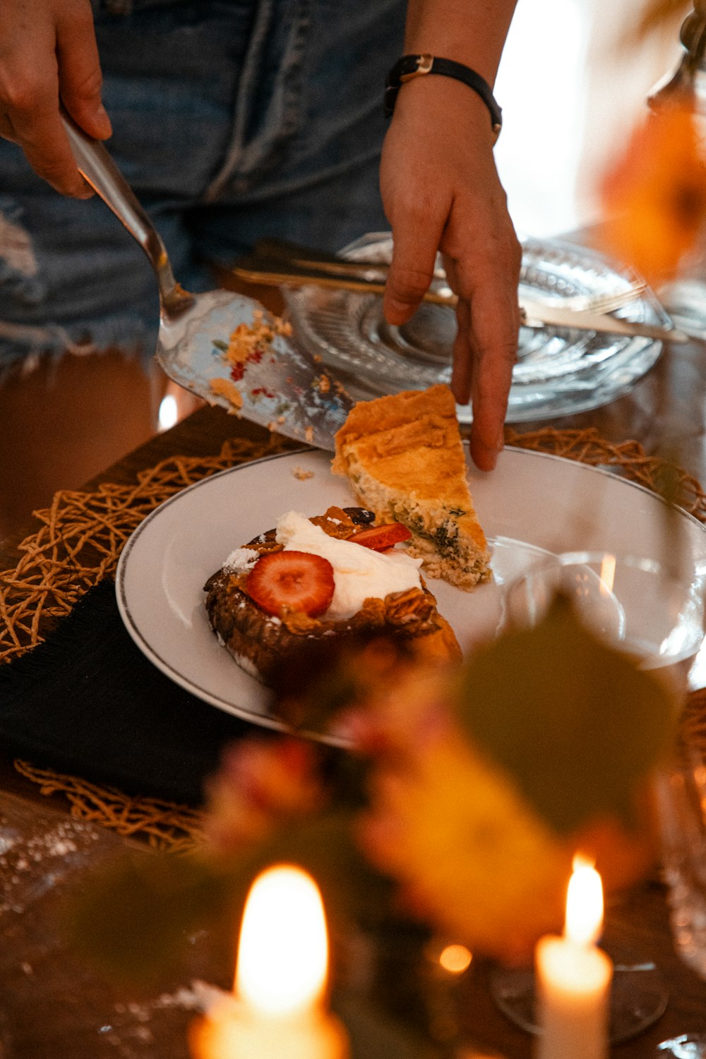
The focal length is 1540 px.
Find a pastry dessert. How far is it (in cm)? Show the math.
Position in the image: (323, 590)
Edges: (207, 594), (424, 586)
Size in the image = sqrt((424 - 207)^2 + (594 - 586)^2) = 217 px
Physical size: about 8.3 cm
Distance from the camera = focal length * physical size / size in the image = 1540 * 8.3 / 217 = 58.9 cm
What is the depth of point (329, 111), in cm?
97.4
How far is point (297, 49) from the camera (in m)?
0.93
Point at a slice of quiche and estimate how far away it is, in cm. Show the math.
Position in the image: (417, 479)
Edges: (375, 400), (472, 587)
Size in the image = sqrt((472 - 375)^2 + (587 - 400)^2) = 211 px
Physical size: about 9.5 cm
Distance from the camera = focal length * physical size / size in the image = 1540 * 9.5 / 211 = 69.3 cm
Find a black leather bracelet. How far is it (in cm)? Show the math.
Position in the image: (447, 71)
Edges: (390, 70), (494, 97)
Size in the image = sqrt((494 - 390)^2 + (97 - 70)^2) = 107 px
Physical size: about 5.0 cm
Distance from the camera = focal length * physical size / size in the image = 1540 * 5.0 / 107 = 72.0 cm
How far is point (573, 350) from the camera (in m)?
0.82
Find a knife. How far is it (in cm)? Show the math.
Position in the image: (435, 294)
Edges: (238, 262), (689, 339)
Size in the image = sqrt((689 - 238)^2 + (339 - 262)^2) = 458 px
Physical size: about 24.4 cm
Distance from the camera = focal length * physical size / size in the image = 1540 * 24.4 / 458 = 82.0 cm
